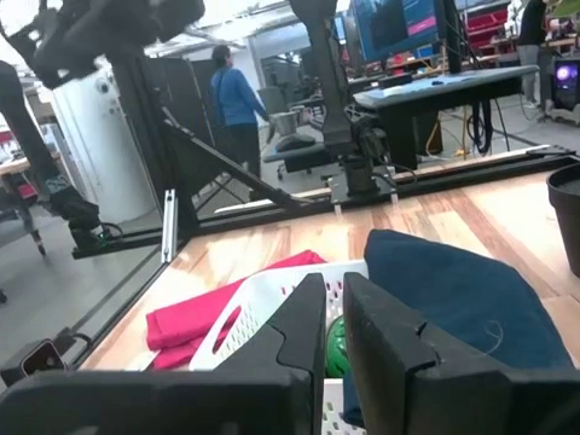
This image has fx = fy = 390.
From where this photo was taken, how far away is point 373,138? No need to be exact. Reply in plain English.
Answer: That's 2 feet.
Would point 388,27 be more than 3 feet from the camera in this shot?
Answer: Yes
Out of point 549,38 and point 58,290, which one is the farther away? Reply in plain English.
Answer: Point 549,38 sits farther back.
distance from camera to point 535,41? No need to be exact. Reply in plain English.
Answer: Estimated at 12 feet.
does the camera sit more than 0.54 feet from point 560,293
Answer: Yes
How far back from the lens is point 135,209? No need to be exact. Reply in plain English.
Answer: Maybe 12 feet.
What distance separates point 58,290 from point 388,27? No need to be exact. Reply in plain English.
Answer: I'd say 9 feet.
